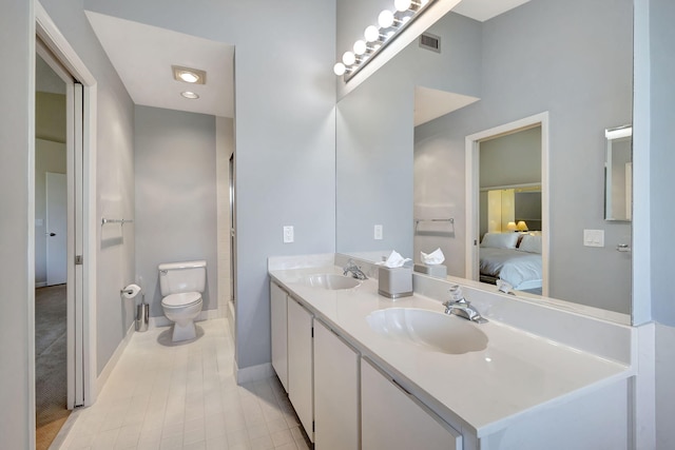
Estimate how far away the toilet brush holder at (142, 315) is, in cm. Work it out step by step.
Edge pixels: (143, 294), (141, 331)
Real span ≈ 38.3 cm
Span in pixels = √((143 - 141)² + (331 - 294)²) = 37 px
Focal length ≈ 300 px
Distance from the camera = focal length · real span / span in pixels = 300 · 38.3 / 37 = 310.5 cm
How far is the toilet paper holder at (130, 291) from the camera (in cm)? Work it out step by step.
Edge pixels: (122, 296), (139, 286)
Real span ≈ 16.5 cm
Span in pixels = √((139 - 122)² + (296 - 286)²) = 20 px
Distance from the camera = focal length · real span / span in pixels = 300 · 16.5 / 20 = 247.5 cm
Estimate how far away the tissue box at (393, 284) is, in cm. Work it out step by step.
Edge pixels: (377, 282), (413, 282)
Real span ≈ 17.0 cm
Span in pixels = 413 - 377 = 36 px
Distance from the camera = focal length · real span / span in pixels = 300 · 17.0 / 36 = 141.7 cm
